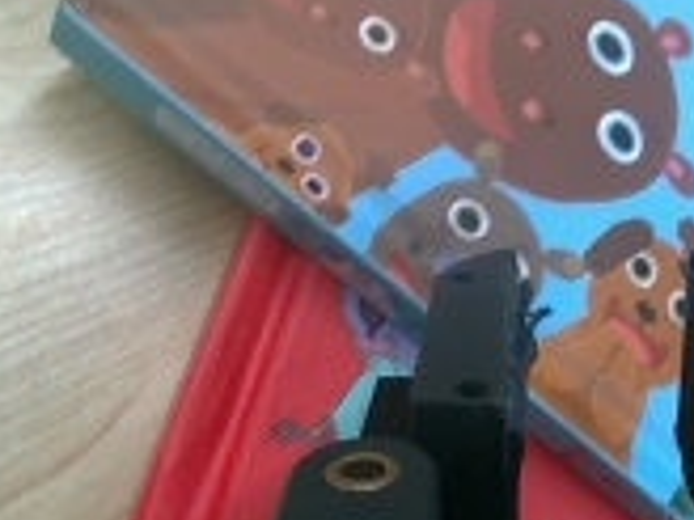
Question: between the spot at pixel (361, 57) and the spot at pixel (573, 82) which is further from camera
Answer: spot at pixel (573, 82)

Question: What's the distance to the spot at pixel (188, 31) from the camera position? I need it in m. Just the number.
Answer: 0.109

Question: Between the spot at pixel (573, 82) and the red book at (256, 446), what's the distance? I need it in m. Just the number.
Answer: 0.072

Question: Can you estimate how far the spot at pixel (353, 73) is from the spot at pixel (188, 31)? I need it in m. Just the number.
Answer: 0.021

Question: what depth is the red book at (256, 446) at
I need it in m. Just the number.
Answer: 0.124

